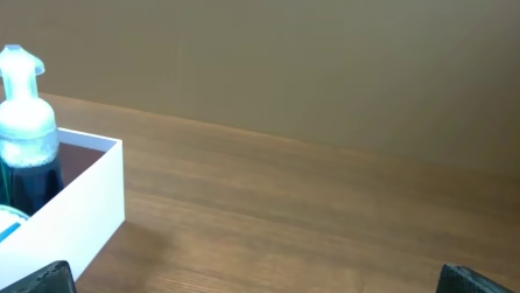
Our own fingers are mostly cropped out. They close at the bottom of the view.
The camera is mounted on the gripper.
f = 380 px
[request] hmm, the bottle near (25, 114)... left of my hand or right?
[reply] left
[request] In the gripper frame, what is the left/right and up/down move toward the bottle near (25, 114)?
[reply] left: 19.0 centimeters, then down: 3.2 centimeters
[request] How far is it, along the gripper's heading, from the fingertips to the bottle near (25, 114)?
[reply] 20.4 centimeters
